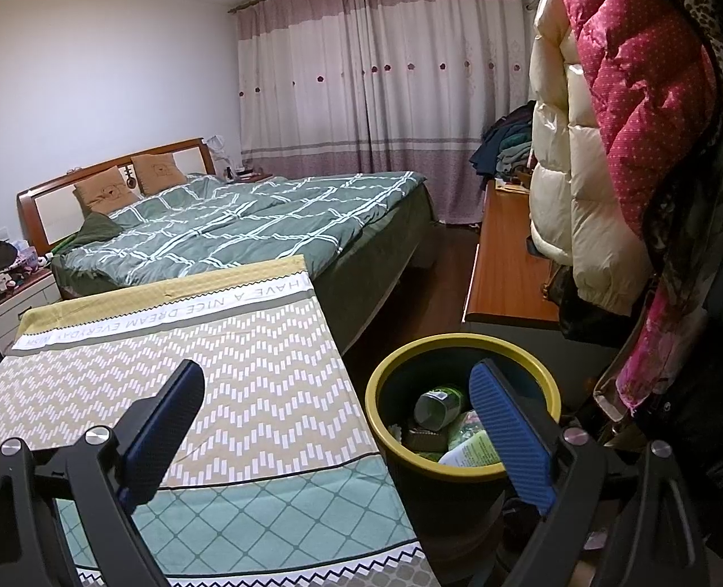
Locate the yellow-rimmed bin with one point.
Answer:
(464, 409)

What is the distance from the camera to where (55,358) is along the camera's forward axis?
1.247ft

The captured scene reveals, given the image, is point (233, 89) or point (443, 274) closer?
point (443, 274)

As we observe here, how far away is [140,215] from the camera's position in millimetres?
1970

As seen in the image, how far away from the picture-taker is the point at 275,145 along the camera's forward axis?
3.34 m

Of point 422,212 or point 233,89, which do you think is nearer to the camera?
point 422,212

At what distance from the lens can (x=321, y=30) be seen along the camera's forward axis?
260.9 centimetres

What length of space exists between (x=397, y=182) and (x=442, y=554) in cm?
193.0

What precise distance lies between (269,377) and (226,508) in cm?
16.4

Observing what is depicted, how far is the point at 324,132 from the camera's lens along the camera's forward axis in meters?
3.11

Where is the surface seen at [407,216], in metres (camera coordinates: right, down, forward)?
(0.255, -0.421, 1.871)

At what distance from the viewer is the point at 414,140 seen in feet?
9.37

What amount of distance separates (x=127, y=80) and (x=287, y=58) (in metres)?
1.61

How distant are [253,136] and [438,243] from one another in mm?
2298

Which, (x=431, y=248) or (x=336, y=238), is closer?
(x=336, y=238)

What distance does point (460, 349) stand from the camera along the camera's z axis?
0.48 meters

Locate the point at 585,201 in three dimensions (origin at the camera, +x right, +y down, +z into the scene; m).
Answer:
(0.269, -0.102, 0.338)

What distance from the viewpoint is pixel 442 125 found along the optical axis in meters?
2.71
